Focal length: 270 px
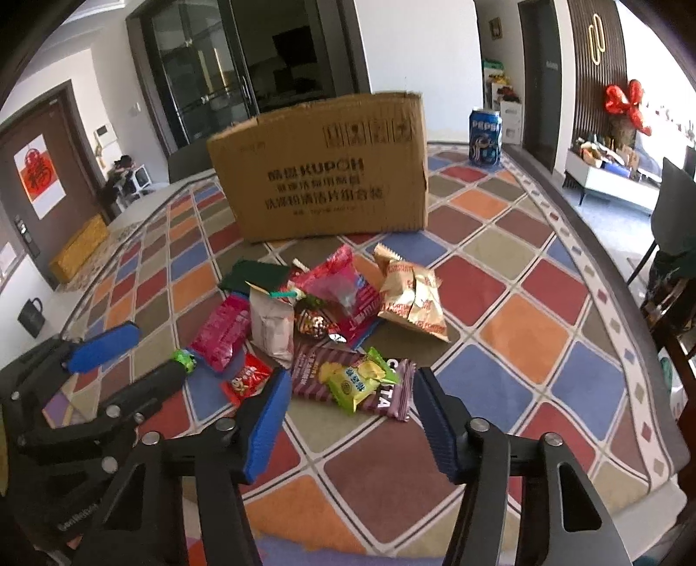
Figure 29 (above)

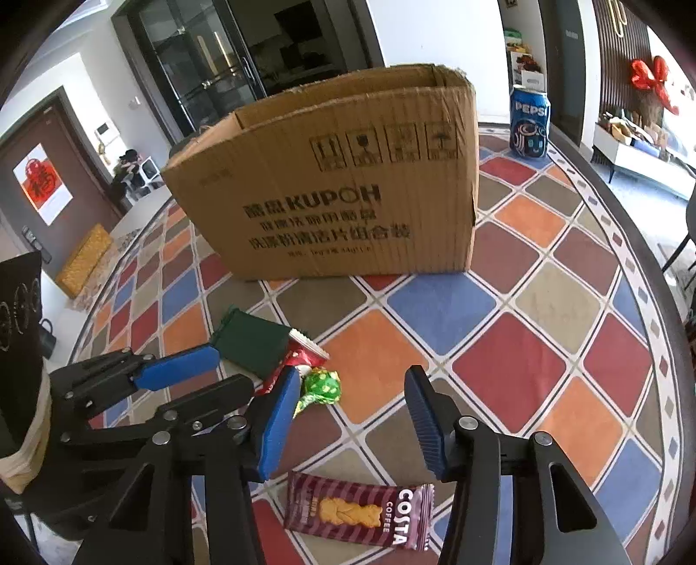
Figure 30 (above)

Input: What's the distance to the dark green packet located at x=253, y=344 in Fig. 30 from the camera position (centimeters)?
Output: Its depth is about 21 cm.
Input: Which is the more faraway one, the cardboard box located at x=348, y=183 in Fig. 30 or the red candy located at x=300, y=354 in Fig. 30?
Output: The red candy is farther.
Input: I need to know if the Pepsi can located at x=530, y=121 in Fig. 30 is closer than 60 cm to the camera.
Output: Yes
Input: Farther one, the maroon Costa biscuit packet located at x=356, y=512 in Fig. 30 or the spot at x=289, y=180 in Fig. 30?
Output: The more distant is the spot at x=289, y=180 in Fig. 30.
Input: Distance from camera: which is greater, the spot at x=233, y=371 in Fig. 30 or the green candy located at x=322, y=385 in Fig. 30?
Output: That would be the spot at x=233, y=371 in Fig. 30.
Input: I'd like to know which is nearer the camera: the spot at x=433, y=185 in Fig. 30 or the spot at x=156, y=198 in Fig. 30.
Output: I'd say the spot at x=433, y=185 in Fig. 30.
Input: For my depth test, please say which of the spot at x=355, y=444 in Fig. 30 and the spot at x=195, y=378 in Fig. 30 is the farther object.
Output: The spot at x=195, y=378 in Fig. 30 is the more distant one.
